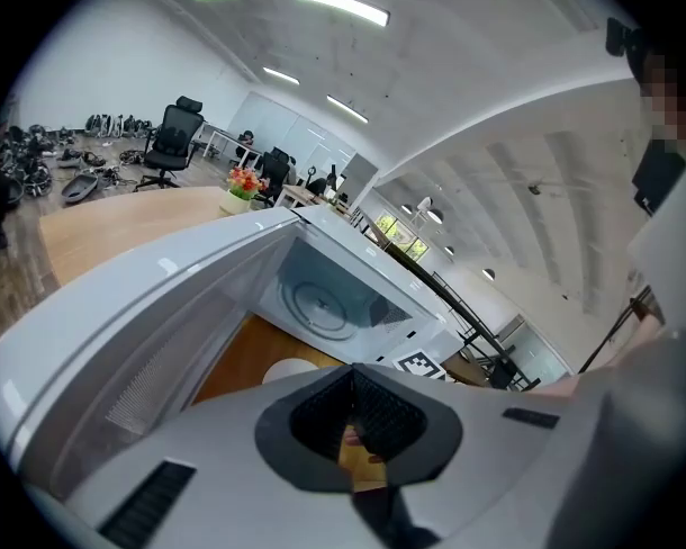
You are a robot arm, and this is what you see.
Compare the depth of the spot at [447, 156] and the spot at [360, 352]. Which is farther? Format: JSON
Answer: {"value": "spot at [447, 156]"}
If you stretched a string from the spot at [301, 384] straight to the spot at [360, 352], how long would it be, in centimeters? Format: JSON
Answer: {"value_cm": 36.5}
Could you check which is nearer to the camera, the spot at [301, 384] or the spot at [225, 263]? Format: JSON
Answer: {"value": "spot at [301, 384]"}
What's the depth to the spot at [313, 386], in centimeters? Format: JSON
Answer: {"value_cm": 7.6}
